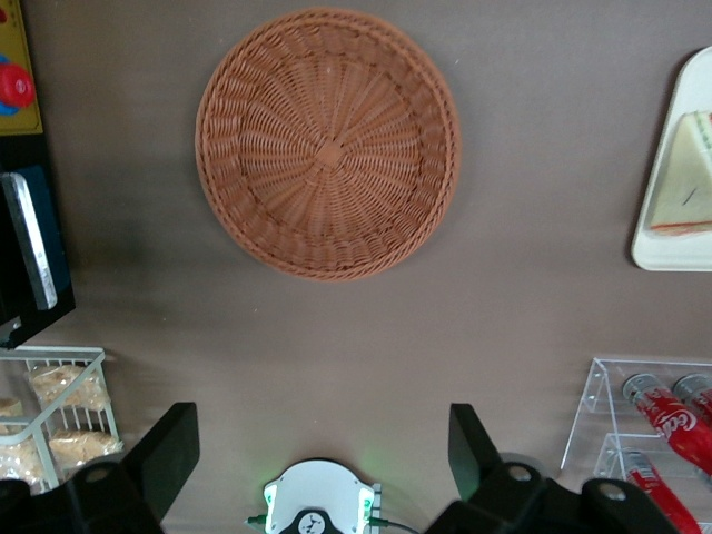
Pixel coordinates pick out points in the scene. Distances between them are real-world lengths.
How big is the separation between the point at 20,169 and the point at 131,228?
0.136 metres

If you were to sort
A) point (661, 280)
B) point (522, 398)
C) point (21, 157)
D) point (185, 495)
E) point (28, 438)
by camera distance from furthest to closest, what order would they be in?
point (185, 495) → point (522, 398) → point (661, 280) → point (28, 438) → point (21, 157)

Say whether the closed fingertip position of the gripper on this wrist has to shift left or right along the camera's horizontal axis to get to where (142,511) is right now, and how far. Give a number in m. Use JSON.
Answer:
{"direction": "left", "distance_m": 0.031}

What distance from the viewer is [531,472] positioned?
10.5 centimetres

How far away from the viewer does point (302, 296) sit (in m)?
0.605

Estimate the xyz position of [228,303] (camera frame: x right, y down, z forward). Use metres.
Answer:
(-0.185, 0.043, 0.611)

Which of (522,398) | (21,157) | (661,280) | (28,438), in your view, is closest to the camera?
(21,157)

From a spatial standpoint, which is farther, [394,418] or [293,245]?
[394,418]

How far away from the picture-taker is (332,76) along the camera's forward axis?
1.579 ft

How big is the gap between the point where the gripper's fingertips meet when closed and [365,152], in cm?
40.0

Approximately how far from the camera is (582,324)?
613 millimetres

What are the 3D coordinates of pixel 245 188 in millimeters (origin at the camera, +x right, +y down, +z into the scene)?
(-140, -104, 530)

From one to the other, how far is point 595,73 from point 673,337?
1.283 feet

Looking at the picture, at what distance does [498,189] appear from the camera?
0.541 m

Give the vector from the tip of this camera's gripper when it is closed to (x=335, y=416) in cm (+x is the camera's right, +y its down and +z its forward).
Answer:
(-2.5, 17.6, 52.2)

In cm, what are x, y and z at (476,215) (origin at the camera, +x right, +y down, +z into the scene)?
(15.1, -7.4, 55.5)

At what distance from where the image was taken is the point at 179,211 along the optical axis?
0.560 metres

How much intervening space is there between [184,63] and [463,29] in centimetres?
31.8

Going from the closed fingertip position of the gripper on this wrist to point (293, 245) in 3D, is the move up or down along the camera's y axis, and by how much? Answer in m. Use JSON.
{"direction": "up", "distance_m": 0.087}

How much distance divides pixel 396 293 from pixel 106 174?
406 mm

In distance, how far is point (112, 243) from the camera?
578mm

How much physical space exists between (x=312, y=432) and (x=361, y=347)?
18.0 cm

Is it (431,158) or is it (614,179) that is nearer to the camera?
(431,158)

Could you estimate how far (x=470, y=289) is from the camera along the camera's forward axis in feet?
1.955

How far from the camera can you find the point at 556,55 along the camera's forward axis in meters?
0.481

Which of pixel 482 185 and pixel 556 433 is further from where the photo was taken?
pixel 556 433

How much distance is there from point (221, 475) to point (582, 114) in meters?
0.770
